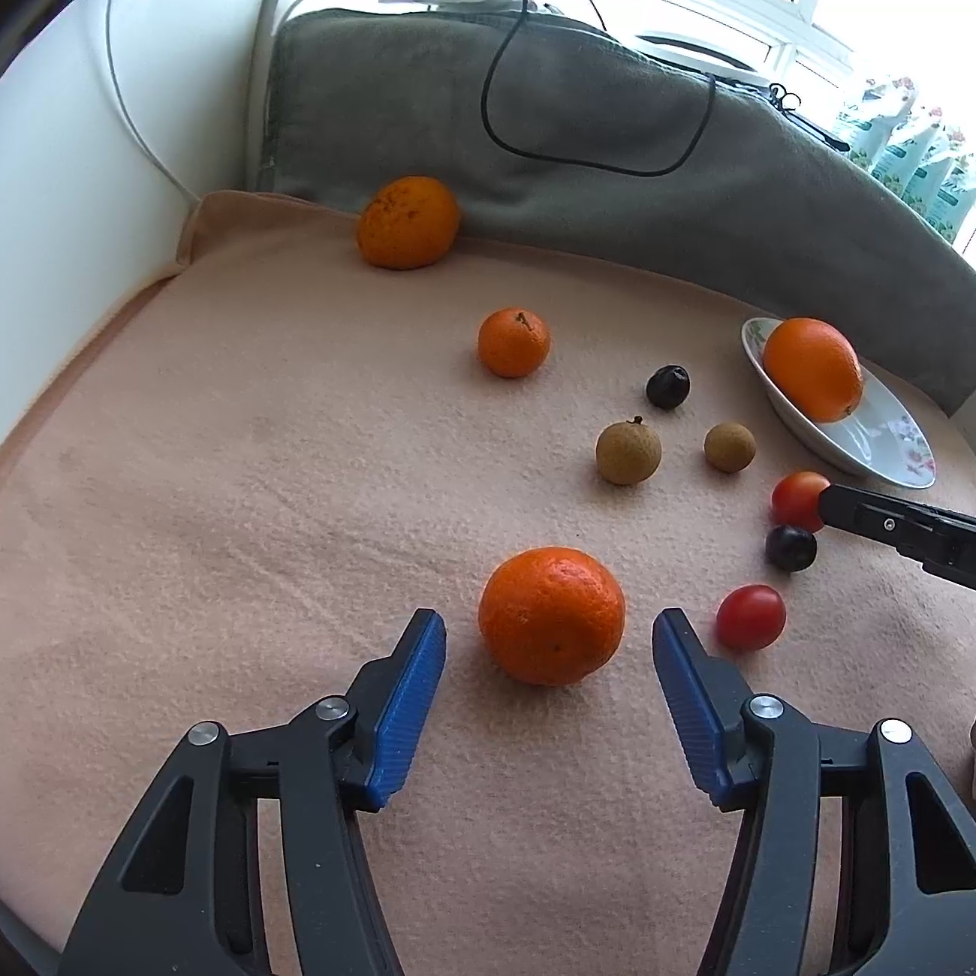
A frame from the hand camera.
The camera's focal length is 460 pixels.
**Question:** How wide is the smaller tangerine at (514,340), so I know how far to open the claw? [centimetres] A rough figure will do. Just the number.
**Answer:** 4

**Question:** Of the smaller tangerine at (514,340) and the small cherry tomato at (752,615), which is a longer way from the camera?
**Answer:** smaller tangerine

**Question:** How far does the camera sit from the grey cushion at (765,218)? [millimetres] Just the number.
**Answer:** 287

